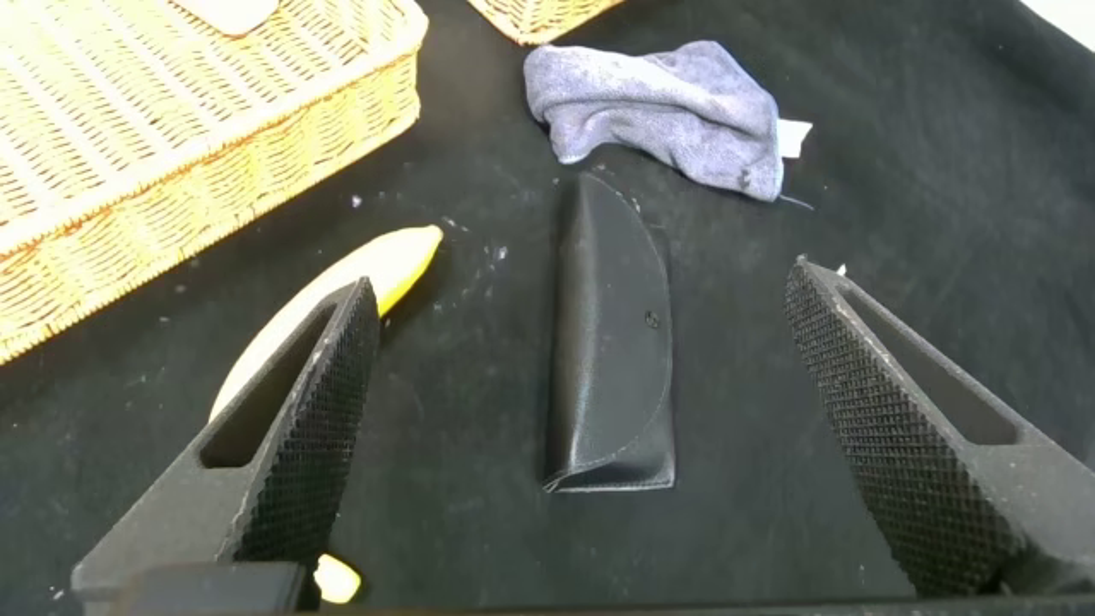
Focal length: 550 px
The width of the case near column 609, row 370 is 0.064 m.
In camera coordinates, the case near column 609, row 370 has a depth of 0.275 m.
The span of the case near column 609, row 370 along its longest direction is 0.169 m.
